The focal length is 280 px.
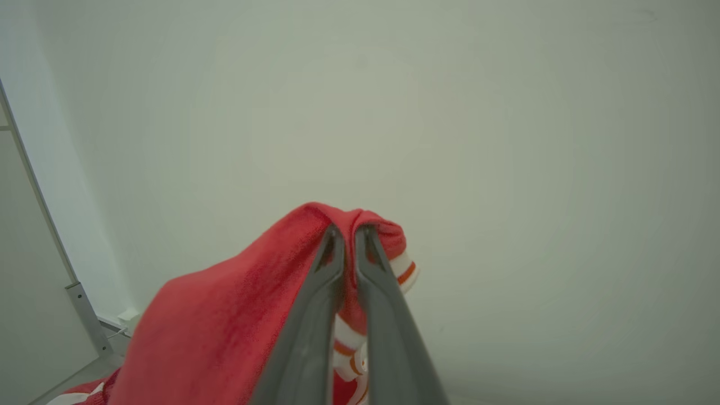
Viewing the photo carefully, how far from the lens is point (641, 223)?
32.4 centimetres

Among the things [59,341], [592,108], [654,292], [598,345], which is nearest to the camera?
[592,108]

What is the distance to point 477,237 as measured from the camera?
0.398 m

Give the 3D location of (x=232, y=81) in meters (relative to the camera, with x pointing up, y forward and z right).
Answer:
(0.245, 0.463, -0.219)

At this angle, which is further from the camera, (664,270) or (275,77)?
(275,77)

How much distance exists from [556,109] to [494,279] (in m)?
0.239

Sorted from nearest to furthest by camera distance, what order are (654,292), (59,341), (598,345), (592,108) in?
(592,108) → (654,292) → (598,345) → (59,341)

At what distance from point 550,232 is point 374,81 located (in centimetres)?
31.9

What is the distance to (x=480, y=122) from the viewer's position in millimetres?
354

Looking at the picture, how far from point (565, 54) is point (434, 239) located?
279mm

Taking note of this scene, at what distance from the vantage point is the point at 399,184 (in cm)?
42.1

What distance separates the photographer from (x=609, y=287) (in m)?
0.360

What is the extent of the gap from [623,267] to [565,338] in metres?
0.131

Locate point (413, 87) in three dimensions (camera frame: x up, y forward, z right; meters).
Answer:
(0.188, 0.374, 0.073)

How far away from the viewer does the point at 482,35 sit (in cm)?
32.7

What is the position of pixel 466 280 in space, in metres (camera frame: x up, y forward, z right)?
(-0.088, 0.426, 0.165)

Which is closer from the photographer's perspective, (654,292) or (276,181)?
(654,292)

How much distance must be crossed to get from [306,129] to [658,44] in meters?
0.440

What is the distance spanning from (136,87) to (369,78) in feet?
1.644

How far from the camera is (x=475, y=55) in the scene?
0.336 metres

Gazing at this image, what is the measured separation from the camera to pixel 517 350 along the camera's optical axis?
1.416ft

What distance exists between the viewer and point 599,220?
33.9 cm

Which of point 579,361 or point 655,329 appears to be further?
point 579,361
